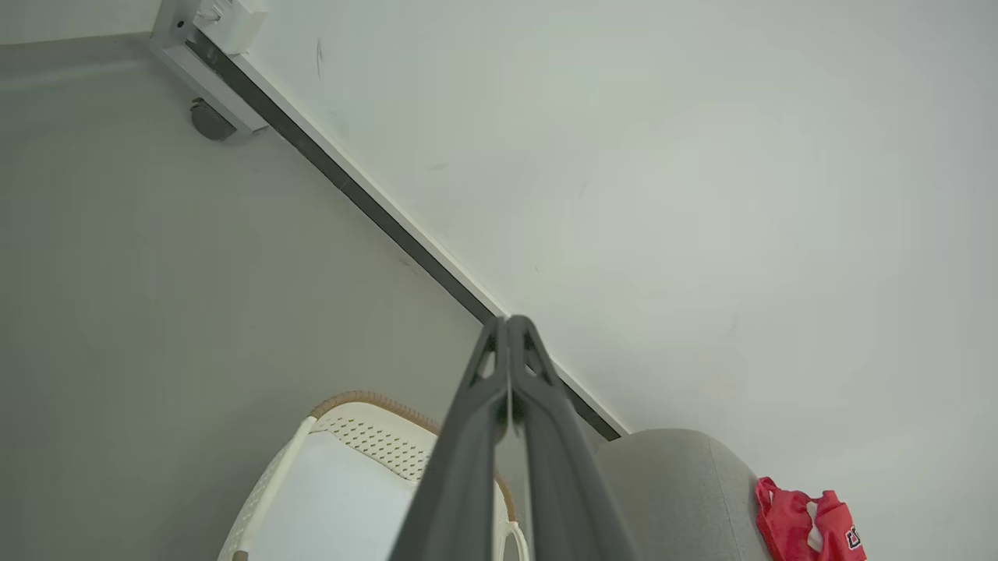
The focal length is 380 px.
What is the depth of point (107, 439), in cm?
35.1
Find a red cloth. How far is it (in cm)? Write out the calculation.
Location: (784, 523)
Endpoints: (757, 519), (851, 519)
Size in pixels = 851 - 757 = 94 px
Actual size ≈ 12.9 cm
Depth = focal length × actual size / size in pixels = 380 × 12.9 / 94 = 52.1 cm
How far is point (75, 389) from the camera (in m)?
0.350
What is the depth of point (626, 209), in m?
0.682
